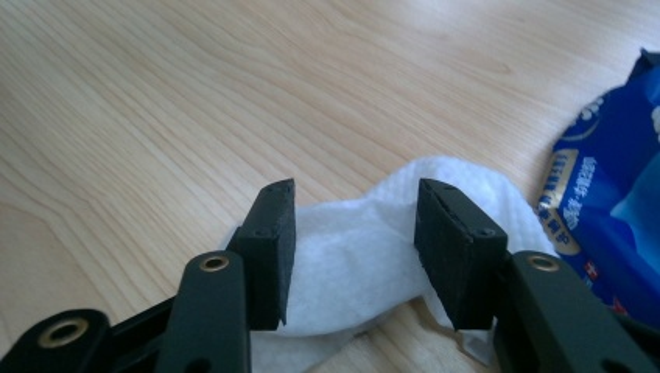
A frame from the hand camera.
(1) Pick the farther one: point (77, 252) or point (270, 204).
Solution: Point (77, 252)
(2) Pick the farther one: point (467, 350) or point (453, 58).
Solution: Point (453, 58)
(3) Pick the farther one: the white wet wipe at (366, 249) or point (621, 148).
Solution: Point (621, 148)
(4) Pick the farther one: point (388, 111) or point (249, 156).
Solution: Point (388, 111)
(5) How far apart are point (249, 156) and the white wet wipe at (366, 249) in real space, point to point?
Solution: About 0.068 m
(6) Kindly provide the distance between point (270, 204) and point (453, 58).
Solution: About 0.159 m
